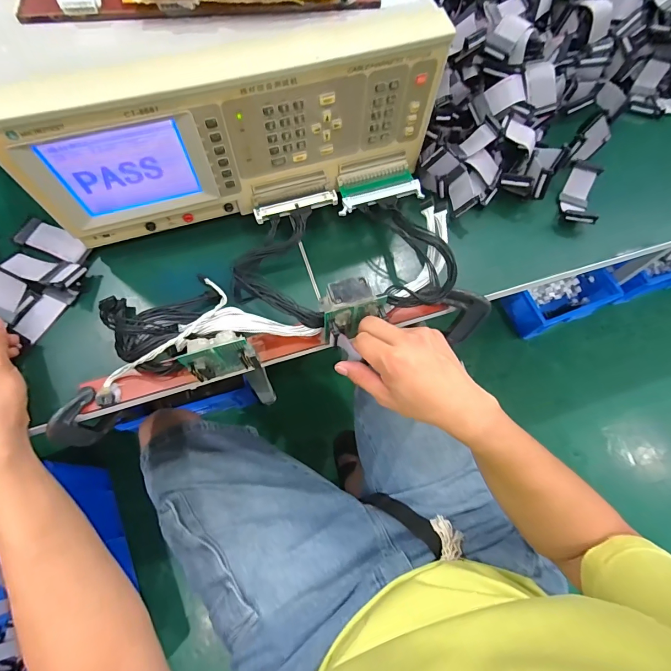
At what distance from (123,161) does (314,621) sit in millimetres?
527

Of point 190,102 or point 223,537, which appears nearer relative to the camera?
point 190,102

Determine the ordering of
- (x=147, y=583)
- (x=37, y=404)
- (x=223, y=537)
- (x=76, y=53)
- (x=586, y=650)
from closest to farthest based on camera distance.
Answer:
(x=586, y=650) < (x=76, y=53) < (x=37, y=404) < (x=223, y=537) < (x=147, y=583)

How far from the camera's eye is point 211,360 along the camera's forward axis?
1.177 feet

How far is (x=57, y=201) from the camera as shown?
0.366m

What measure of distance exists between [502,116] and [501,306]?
0.846m

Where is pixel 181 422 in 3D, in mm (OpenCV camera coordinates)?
(-240, 136, 580)

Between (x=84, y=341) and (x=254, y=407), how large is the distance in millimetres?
760

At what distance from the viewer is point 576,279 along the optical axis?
4.085 ft

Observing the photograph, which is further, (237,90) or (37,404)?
(37,404)

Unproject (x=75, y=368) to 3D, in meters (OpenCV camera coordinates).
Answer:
(-0.284, 0.036, 0.405)

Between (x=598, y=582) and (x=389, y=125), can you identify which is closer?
(x=598, y=582)

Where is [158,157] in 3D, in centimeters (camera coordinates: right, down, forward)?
(-17.6, -17.7, 37.0)

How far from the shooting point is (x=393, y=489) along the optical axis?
0.523 metres

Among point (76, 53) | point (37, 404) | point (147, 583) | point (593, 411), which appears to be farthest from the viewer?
point (593, 411)

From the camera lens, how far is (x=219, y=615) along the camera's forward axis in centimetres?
45.7

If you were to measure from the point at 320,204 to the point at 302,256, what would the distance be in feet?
0.217

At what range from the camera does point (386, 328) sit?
34.8 cm

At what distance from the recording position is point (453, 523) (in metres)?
0.477

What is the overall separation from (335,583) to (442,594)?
0.150 m

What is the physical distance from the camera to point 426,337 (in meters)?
0.338

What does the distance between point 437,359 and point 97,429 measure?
1.258 feet

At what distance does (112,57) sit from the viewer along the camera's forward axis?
319 mm
